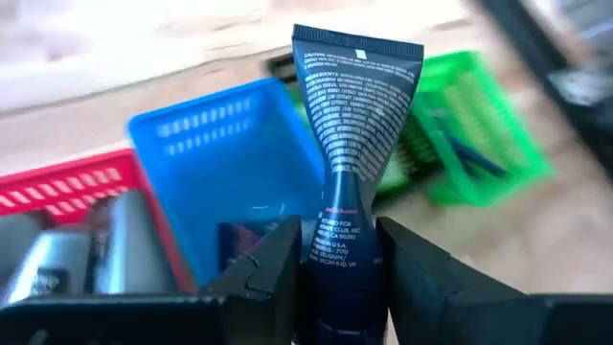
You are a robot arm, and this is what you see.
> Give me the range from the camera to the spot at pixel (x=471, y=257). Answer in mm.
Somewhere near 322 millimeters.
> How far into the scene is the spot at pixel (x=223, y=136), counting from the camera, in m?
Close to 0.287 meters.
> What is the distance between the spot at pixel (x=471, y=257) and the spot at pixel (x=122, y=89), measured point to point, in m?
I get 0.389 meters.
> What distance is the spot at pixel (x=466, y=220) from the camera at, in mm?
About 338 millimeters.
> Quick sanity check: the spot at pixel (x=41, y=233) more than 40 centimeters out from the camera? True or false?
False
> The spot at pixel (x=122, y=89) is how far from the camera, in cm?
The depth is 29.6 centimeters.
